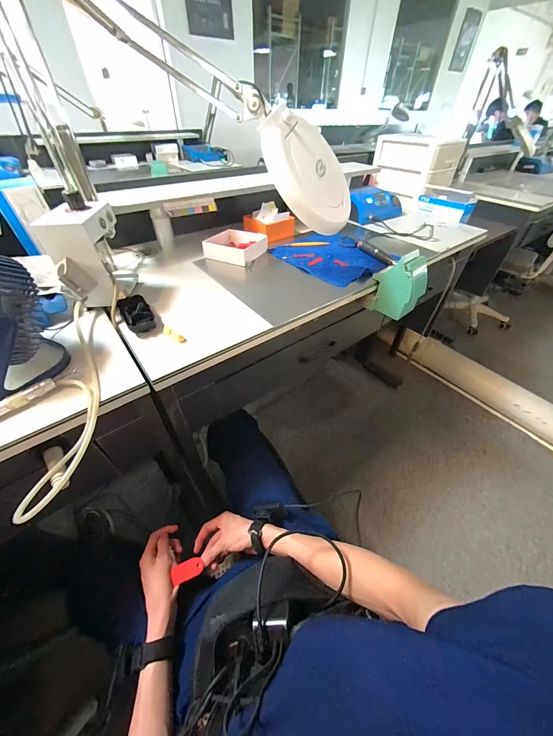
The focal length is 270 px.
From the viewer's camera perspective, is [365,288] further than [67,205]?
Yes

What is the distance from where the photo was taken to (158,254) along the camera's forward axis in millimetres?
770

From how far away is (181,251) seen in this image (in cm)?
82.3

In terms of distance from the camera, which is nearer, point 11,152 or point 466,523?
point 466,523

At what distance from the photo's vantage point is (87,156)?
1.648 m

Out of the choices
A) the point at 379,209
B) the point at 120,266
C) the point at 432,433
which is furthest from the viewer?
the point at 432,433

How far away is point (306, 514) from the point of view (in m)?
0.557

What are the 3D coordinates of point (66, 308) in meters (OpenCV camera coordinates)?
(-0.417, -0.118, 0.539)

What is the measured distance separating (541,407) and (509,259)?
2.437 feet

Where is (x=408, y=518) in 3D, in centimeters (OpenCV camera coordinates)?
(51.0, 57.9, 104.5)

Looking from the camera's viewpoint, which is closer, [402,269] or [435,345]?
[402,269]

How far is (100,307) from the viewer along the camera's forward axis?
562 millimetres

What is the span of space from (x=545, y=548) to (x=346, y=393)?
37.79 inches

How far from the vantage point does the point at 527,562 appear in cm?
95.4

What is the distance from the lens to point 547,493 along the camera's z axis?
1138mm

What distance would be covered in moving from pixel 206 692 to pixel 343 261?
2.731ft

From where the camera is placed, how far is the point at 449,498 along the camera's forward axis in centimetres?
111.6

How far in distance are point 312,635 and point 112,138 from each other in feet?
7.990

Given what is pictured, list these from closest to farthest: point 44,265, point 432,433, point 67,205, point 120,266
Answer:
point 67,205
point 44,265
point 120,266
point 432,433

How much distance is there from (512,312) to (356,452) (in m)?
1.689

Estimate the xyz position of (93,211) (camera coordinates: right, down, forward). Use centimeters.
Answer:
(-33.4, -28.6, 49.4)

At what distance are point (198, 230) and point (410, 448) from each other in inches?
49.50

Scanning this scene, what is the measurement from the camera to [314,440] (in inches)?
49.67
